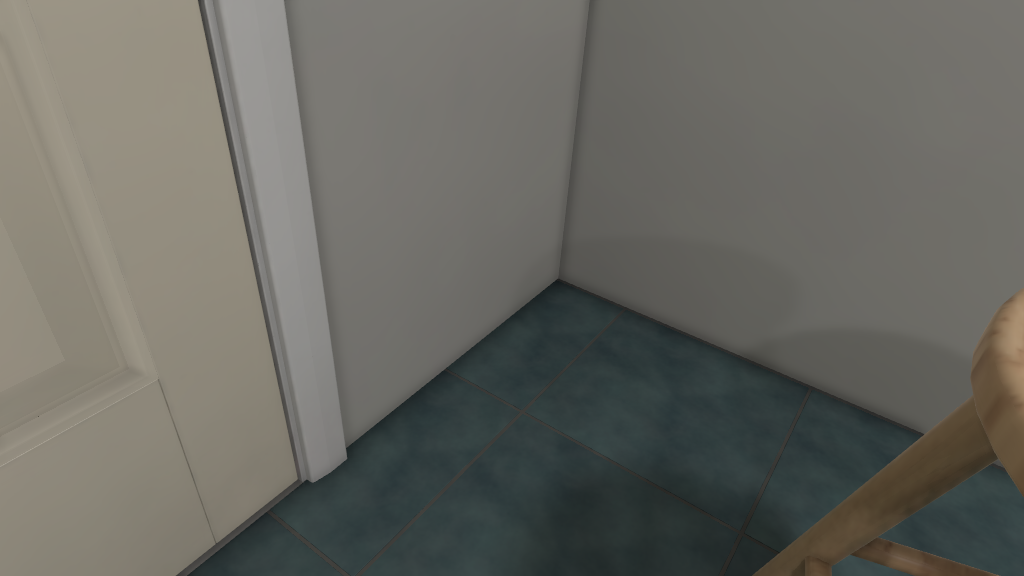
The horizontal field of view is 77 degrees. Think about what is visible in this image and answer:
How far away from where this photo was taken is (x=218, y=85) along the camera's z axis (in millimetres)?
483

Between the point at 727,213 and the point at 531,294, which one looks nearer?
the point at 727,213

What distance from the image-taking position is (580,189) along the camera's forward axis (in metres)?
1.013

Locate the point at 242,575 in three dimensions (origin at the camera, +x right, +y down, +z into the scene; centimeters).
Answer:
(-27.2, 29.0, 64.5)

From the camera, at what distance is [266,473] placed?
687 mm

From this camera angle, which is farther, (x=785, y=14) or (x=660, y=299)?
(x=660, y=299)

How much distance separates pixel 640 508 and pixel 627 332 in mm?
328

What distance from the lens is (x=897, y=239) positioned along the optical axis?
2.535 feet

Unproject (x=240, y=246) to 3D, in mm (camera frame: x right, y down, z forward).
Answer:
(-234, -36, 551)

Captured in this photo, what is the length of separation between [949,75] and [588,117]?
44.3 cm

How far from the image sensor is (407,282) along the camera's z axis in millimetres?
765

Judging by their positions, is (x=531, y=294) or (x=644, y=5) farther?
(x=531, y=294)

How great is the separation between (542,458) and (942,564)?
42.0cm

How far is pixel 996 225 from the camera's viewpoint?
2.319 ft

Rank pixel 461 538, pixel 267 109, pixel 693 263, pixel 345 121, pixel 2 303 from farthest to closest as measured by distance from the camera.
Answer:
pixel 693 263 → pixel 461 538 → pixel 345 121 → pixel 267 109 → pixel 2 303

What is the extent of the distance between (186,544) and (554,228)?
66.4cm

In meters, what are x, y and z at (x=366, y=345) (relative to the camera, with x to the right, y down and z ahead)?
(-0.169, 0.067, 0.744)

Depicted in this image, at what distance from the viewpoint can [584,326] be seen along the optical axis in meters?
1.013

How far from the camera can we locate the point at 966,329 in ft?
2.532

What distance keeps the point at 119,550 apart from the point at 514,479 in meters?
0.401

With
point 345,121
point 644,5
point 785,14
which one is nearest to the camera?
point 345,121

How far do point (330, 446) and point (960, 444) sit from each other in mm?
600

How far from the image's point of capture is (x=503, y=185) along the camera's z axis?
2.826 feet
